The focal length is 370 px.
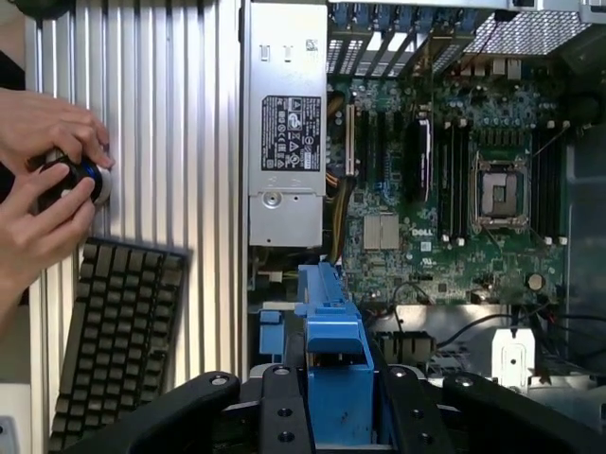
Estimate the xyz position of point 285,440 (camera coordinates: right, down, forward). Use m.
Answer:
(-0.004, 0.044, 0.077)

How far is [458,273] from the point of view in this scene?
0.482 metres

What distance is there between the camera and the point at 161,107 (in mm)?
484

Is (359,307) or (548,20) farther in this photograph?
(359,307)

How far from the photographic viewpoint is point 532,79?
0.481 m

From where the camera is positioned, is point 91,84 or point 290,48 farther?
point 91,84

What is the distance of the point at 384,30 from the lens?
36.1cm

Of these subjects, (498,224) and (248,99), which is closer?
(248,99)

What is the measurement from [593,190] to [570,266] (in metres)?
0.100

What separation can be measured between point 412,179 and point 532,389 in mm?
267

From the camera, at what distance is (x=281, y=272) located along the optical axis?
390 mm

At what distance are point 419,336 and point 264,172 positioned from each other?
25.0cm

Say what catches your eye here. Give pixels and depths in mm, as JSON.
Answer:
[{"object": "dark keyboard", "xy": [119, 332], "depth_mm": 458}]

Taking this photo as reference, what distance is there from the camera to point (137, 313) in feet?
1.503

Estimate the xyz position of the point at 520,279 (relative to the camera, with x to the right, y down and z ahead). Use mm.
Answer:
(286, 63, 485)

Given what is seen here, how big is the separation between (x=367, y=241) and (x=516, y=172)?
216 mm

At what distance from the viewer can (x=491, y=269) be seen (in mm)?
483

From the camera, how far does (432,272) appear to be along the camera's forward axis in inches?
18.90
